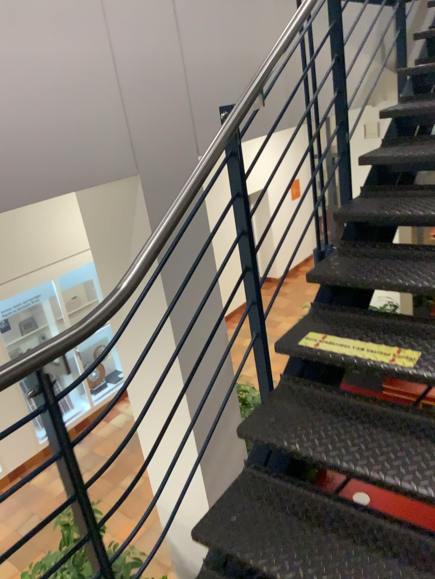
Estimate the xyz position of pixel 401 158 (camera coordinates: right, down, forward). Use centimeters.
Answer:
(88, -60, 231)

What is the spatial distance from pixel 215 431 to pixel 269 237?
2.04 metres

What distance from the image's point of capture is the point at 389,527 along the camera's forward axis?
4.57 feet

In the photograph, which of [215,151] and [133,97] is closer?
[215,151]

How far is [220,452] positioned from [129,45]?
2.61 meters

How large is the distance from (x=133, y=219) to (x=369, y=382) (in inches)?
63.4

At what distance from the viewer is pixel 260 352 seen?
5.86 feet

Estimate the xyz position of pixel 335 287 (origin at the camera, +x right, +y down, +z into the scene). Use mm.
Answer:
(499, 17, 2037)

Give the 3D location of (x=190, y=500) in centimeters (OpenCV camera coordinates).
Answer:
(-19, 161, 360)

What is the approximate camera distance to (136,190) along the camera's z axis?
2.63 metres

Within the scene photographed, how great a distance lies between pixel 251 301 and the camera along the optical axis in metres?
1.75

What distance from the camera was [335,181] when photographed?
2.20 meters

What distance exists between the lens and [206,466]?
3.33m

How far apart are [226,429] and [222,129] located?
256 centimetres

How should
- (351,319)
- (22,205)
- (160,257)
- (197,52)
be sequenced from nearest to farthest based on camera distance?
(160,257)
(351,319)
(22,205)
(197,52)

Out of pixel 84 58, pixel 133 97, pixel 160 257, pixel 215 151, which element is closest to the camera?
pixel 160 257

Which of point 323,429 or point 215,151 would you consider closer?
point 215,151

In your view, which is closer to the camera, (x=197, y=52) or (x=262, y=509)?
(x=262, y=509)

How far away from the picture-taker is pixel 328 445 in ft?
4.91

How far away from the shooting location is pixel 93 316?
1020mm

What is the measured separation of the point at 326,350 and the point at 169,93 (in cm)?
171

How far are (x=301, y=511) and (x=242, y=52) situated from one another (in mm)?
2739

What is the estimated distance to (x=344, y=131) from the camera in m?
2.16
